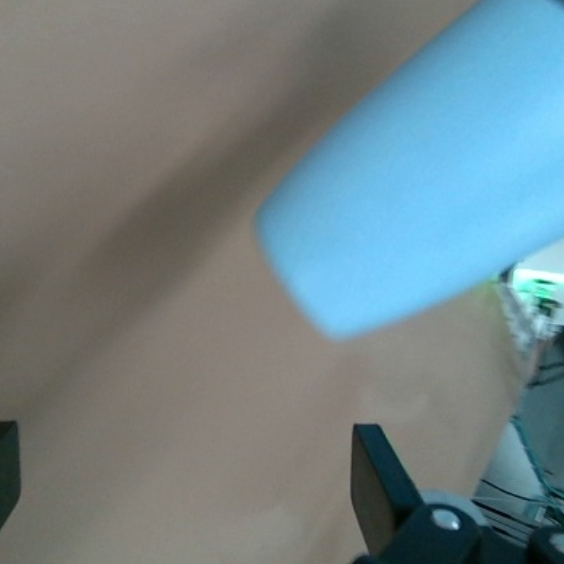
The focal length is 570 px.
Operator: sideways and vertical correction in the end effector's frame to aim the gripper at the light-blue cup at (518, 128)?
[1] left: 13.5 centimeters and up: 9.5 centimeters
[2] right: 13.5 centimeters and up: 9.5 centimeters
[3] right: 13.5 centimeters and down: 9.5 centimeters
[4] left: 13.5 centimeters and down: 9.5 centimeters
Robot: 2
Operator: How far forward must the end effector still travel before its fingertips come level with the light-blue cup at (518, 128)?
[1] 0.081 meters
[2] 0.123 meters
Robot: 1
